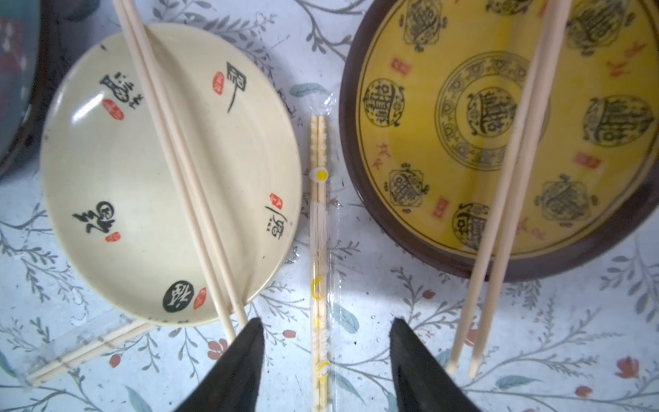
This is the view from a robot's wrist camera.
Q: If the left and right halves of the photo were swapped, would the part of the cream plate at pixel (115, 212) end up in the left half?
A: No.
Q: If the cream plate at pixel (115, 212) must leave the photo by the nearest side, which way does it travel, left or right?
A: Left.
